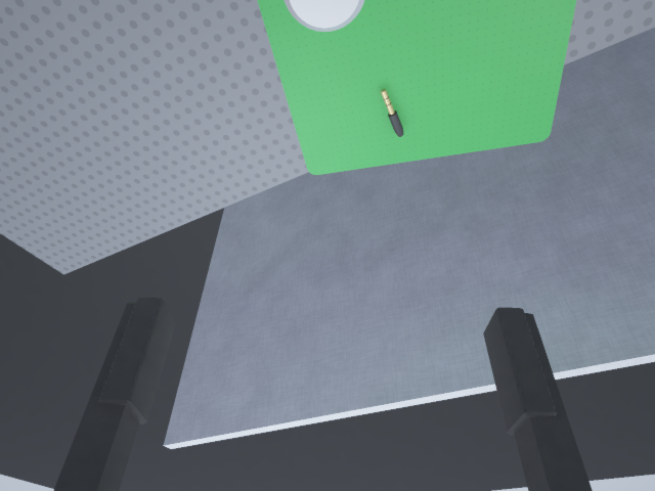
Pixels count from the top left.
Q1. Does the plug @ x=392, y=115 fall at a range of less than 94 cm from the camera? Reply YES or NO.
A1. YES

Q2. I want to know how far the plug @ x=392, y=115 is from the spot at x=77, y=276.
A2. 166.6 cm

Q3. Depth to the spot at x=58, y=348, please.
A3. 217.3 cm

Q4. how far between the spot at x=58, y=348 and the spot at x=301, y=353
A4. 192.0 cm

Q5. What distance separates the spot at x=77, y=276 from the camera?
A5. 173.9 cm

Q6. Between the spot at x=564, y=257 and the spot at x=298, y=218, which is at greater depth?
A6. the spot at x=298, y=218

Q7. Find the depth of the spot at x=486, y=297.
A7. 66.6 cm

